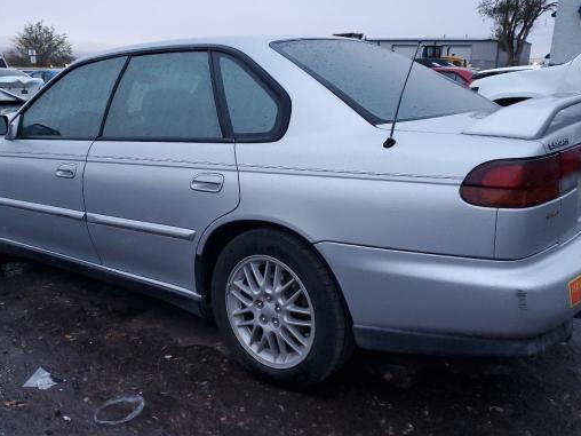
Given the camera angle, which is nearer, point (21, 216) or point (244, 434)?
point (244, 434)

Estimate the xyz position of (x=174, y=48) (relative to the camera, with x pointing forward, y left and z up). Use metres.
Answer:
(3.33, 0.64, 0.93)

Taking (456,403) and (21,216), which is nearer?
(456,403)

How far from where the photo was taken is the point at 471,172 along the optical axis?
2.23 metres

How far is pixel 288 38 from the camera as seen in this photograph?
10.4ft

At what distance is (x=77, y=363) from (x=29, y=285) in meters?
1.43

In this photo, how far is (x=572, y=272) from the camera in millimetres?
2359

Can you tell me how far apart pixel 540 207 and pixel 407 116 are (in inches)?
30.0

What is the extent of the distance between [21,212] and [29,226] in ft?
0.35

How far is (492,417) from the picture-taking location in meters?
2.75

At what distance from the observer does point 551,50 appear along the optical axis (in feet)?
57.4

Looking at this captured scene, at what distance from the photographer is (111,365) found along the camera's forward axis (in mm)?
3189

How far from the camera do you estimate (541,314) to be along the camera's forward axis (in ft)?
7.38

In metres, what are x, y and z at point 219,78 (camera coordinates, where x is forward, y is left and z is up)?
(3.07, 0.36, 0.71)

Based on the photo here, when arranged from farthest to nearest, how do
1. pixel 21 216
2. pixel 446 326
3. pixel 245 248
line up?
pixel 21 216, pixel 245 248, pixel 446 326

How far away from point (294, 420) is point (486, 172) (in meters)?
1.34

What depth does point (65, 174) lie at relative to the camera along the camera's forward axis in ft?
11.8

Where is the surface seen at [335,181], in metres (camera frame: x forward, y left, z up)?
(2.50, -0.18, 0.15)

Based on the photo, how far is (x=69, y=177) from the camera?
3.57 metres

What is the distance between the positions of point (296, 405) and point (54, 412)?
1.10 m

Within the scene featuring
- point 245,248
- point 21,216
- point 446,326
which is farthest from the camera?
point 21,216

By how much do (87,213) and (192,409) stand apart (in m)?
1.36

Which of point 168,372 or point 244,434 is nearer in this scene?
point 244,434
